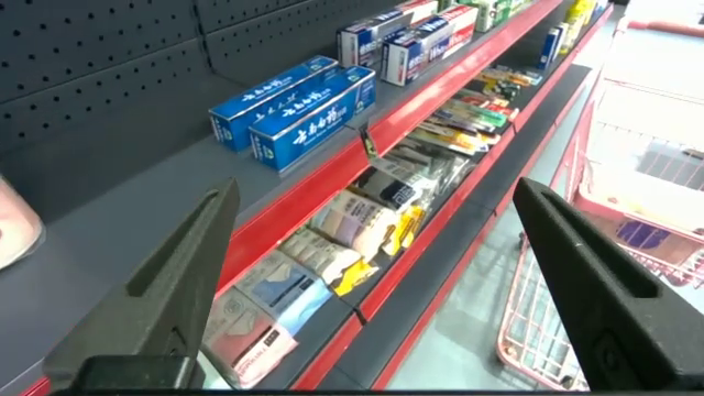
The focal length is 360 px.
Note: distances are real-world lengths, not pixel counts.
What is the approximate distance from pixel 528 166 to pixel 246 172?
1.560m

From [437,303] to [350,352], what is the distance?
1.113ft

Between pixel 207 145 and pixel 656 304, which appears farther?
pixel 207 145

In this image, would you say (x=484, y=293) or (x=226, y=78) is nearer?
(x=226, y=78)

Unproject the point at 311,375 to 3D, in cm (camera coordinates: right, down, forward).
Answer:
(-6.9, 31.7, 67.5)

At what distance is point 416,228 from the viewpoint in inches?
34.07

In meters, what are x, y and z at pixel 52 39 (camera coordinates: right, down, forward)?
(-0.341, -0.192, 0.416)

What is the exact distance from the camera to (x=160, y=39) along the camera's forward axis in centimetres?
51.6

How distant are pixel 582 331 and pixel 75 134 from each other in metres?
0.557

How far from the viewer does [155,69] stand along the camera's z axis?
1.714 feet

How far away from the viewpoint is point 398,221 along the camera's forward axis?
32.81 inches

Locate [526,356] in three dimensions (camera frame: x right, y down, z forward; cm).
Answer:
(56.6, 48.4, 115.3)

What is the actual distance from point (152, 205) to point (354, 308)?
49.3cm

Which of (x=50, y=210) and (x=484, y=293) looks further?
(x=484, y=293)

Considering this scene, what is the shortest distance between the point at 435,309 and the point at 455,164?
0.494 m

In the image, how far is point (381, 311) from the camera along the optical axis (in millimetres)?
1146

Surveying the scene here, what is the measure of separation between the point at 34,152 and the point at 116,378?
0.504 m

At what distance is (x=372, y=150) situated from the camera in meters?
0.461

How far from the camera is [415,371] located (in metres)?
1.138

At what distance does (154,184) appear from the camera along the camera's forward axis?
1.252 feet

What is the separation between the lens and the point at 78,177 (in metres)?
0.396

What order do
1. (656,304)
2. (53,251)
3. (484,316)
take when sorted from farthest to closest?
(484,316) > (53,251) > (656,304)

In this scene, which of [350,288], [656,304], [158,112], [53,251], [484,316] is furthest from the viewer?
[484,316]
